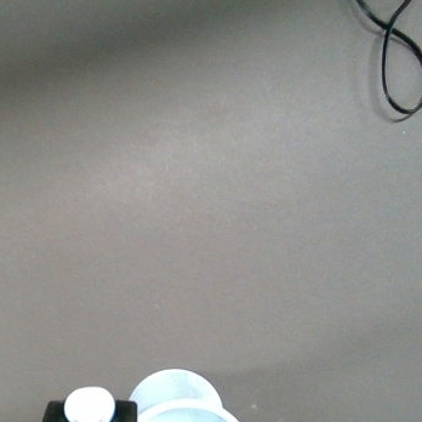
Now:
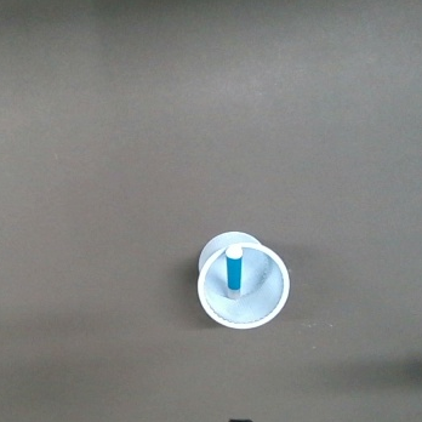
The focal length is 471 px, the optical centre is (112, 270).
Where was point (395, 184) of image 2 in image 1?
[358, 260]
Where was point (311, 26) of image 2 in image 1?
[191, 90]
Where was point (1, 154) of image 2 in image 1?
out of view
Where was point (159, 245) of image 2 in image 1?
hidden
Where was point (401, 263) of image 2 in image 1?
[400, 362]
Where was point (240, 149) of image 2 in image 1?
[144, 259]
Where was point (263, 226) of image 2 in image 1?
[202, 352]
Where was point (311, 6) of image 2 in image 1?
[184, 68]
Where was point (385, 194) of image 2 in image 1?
[348, 276]
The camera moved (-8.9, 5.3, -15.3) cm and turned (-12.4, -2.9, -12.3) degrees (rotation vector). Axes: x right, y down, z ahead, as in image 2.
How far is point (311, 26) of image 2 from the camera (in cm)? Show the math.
In image 1: (191, 90)
Lens distortion: too large to triangulate
Depth: about 49.7 cm
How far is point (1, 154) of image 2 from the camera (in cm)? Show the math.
In image 1: out of view, so can't triangulate
Depth: about 56.3 cm
